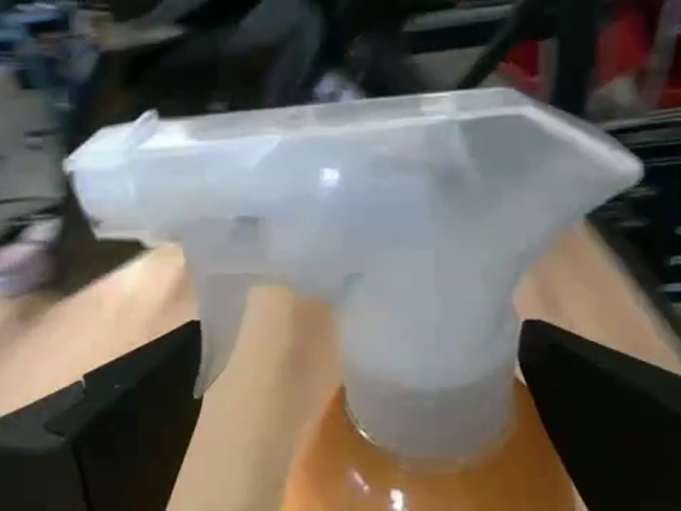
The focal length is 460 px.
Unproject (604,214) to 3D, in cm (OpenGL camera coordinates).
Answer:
(28.0, 4.3, -49.8)

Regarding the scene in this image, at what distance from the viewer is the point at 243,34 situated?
19.8 centimetres

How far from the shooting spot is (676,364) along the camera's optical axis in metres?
0.33

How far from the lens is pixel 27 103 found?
369.5cm

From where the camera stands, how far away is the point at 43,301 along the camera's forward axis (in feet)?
1.63

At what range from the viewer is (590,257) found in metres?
0.45

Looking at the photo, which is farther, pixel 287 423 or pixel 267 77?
pixel 287 423

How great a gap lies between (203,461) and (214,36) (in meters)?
0.27

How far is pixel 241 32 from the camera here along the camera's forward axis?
0.649ft

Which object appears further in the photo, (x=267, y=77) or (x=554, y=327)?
(x=267, y=77)

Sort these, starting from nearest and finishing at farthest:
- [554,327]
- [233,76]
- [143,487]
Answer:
[143,487] → [554,327] → [233,76]

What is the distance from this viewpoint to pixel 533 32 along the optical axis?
0.47 metres

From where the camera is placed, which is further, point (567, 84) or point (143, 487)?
point (567, 84)

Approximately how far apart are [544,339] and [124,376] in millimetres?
81

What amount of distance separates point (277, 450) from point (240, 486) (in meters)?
0.03

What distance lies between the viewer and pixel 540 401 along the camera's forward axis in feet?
0.32

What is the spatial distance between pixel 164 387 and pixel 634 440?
0.08m

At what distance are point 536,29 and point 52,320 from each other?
0.58 metres

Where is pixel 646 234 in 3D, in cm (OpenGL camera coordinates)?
(37.5, 2.5, -57.7)

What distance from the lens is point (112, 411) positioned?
0.214 feet

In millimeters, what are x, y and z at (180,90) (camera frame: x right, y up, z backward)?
(-68, 70, -192)

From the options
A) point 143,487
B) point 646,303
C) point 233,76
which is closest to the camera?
point 143,487

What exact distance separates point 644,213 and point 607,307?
0.781 feet
